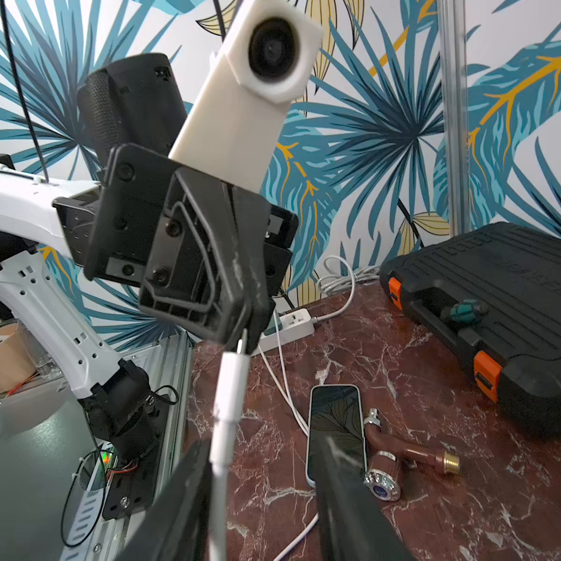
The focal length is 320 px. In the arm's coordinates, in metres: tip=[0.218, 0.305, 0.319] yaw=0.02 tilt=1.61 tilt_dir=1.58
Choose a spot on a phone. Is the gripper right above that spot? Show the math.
Phone: at (336, 407)
Spot straight below the gripper: (263, 455)
Error right in the image ≈ 0.036 m
Error up in the image ≈ 0.283 m
Image right, in the arm's axes = (cos(yaw), sin(yaw)) = (cos(0.02), sin(0.02)) = (1.000, 0.020)
Image up, in the arm's axes = (-sin(yaw), cos(yaw)) = (-0.020, 1.000)
Move = error right × image right + error up × image up = 0.036 × (1.000, 0.020) + 0.283 × (-0.020, 1.000) = (0.030, 0.284) m
Target = tip + move = (0.218, 0.305) + (0.030, 0.284) = (0.248, 0.589) m
Distance to move = √(0.030² + 0.284²) = 0.286 m
Lined up (within 0.02 m)? 0.286 ≥ 0.02, so no
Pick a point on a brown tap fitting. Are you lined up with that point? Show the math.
Brown tap fitting: at (392, 449)
Spot straight below the gripper: (263, 455)
Error right in the image ≈ 0.087 m
Error up in the image ≈ 0.201 m
Image right, in the arm's axes = (cos(yaw), sin(yaw)) = (cos(0.02), sin(0.02)) = (1.000, 0.020)
Image up, in the arm's axes = (-sin(yaw), cos(yaw)) = (-0.020, 1.000)
Move = error right × image right + error up × image up = 0.087 × (1.000, 0.020) + 0.201 × (-0.020, 1.000) = (0.083, 0.203) m
Target = tip + move = (0.218, 0.305) + (0.083, 0.203) = (0.301, 0.508) m
Distance to move = √(0.083² + 0.203²) = 0.219 m
Lined up (within 0.02 m)? 0.219 ≥ 0.02, so no
